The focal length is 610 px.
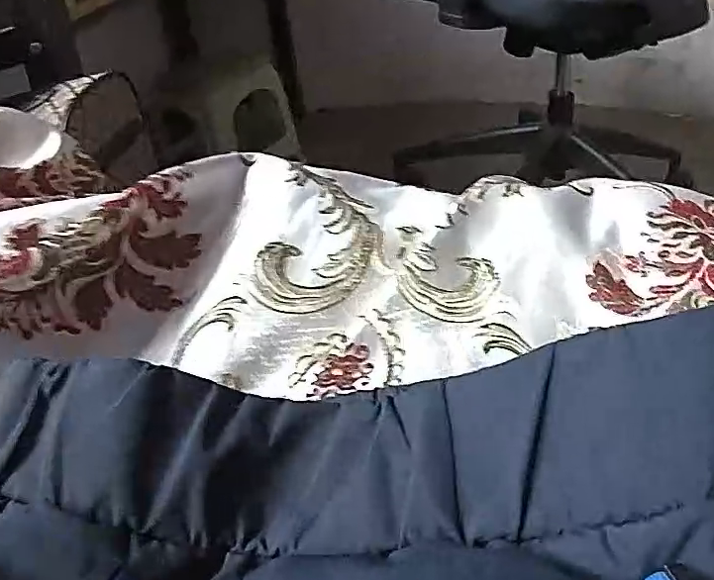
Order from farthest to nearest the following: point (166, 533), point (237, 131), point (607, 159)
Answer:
point (237, 131), point (607, 159), point (166, 533)

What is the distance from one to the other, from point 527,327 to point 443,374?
0.169 ft

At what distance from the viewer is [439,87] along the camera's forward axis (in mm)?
1725

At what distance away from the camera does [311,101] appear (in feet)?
5.94

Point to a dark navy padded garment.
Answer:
(498,464)

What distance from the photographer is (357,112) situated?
174.5 centimetres

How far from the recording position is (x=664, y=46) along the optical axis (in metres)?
1.50

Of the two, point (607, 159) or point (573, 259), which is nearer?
point (573, 259)

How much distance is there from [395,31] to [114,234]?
1515 millimetres

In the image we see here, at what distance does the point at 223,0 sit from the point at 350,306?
160.6 centimetres

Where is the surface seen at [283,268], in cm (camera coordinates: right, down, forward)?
(-4.1, -1.2, 33.7)

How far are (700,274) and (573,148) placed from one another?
0.83m

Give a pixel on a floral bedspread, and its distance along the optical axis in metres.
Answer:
[299, 264], 0.338 metres

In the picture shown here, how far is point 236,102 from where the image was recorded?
130.3 cm

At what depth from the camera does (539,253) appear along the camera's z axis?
325 mm

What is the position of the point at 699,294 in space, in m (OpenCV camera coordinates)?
(0.180, -0.004, 0.287)

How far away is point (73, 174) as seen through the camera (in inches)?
18.02

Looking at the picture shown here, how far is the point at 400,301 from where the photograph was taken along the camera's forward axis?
313 mm

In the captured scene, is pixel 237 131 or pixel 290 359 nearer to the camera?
pixel 290 359
